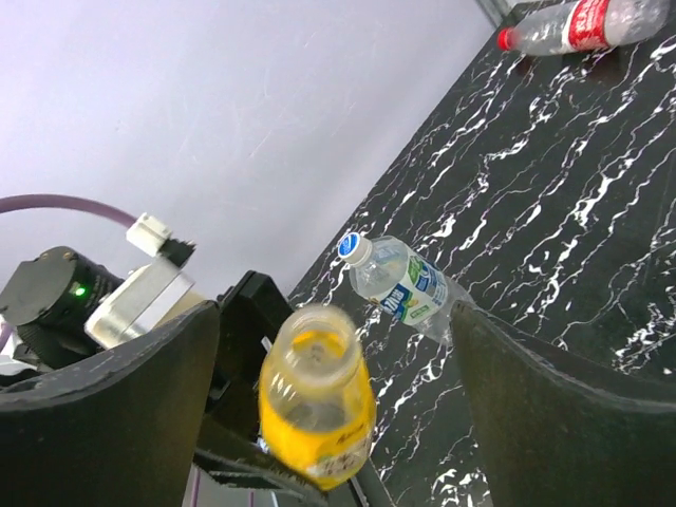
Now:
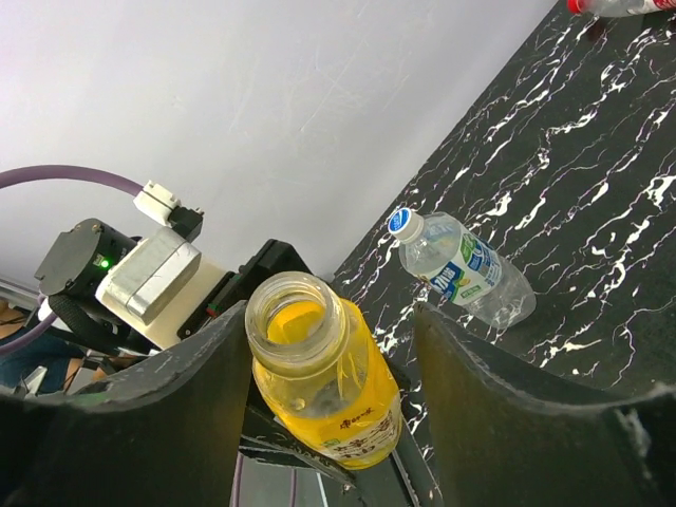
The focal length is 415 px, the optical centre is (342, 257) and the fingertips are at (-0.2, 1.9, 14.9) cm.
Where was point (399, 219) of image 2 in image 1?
[348, 243]
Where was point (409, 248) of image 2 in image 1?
[359, 271]
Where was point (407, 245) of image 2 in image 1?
[357, 268]
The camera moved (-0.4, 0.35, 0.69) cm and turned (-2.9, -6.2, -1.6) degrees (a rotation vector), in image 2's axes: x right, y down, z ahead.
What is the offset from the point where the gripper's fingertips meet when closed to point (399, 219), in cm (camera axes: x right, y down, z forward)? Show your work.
Match in image 1: (348, 243)
Lens distortion: small
With the camera's turn undone = (348, 243) rotated by (2.9, 6.2, 1.6) degrees = (394, 223)
Parallax in x = 394 - 399 = -5 px, too small to triangulate
Depth: about 39.7 cm
Right of the camera = (x - centre x) * depth / focal length = (399 - 342) * 39.7 / 415 = 5.5 cm
Down from the camera = (y - centre y) * depth / focal length = (219 - 257) * 39.7 / 415 = -3.6 cm
From the fingertips = (right, down, depth) - fingertips = (5.5, -3.6, 39.7) - (-0.2, 1.9, 14.9) = (5.7, -5.5, 24.8) cm
If I closed now, would that point be between the fingertips? no
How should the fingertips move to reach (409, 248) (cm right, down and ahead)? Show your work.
Match in image 1: (359, 271)
Lens distortion: small
With the camera's turn undone = (359, 271) rotated by (2.9, 6.2, 1.6) degrees = (404, 251)
Parallax in x = 404 - 409 = -5 px, too small to triangulate
Depth: about 40.7 cm
Right of the camera = (x - centre x) * depth / focal length = (409 - 342) * 40.7 / 415 = 6.6 cm
Down from the camera = (y - centre y) * depth / focal length = (248 - 257) * 40.7 / 415 = -0.9 cm
From the fingertips = (right, down, depth) - fingertips = (6.6, -0.9, 40.7) - (-0.2, 1.9, 14.9) = (6.8, -2.8, 25.8) cm
If I closed now, would that point be between the fingertips? no
